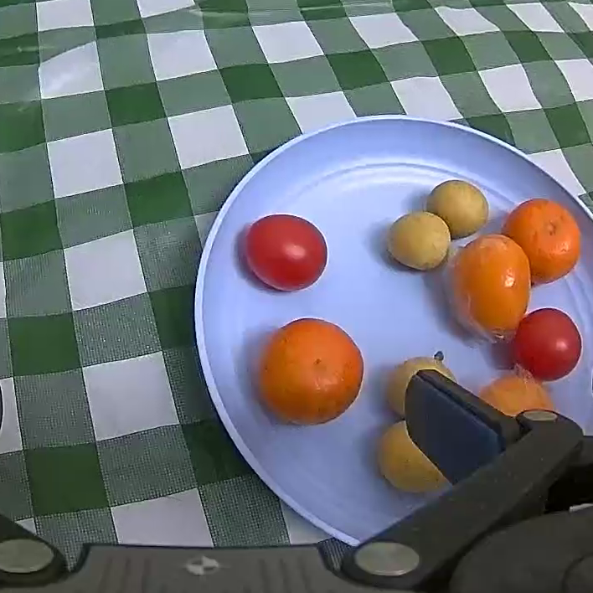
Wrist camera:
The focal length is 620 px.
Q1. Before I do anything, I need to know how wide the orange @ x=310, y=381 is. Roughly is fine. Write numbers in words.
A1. thirty-seven millimetres

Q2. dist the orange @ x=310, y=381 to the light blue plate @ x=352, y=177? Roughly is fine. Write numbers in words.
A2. one hundred twelve millimetres

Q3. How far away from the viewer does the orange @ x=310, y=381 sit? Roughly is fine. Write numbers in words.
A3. two hundred seven millimetres

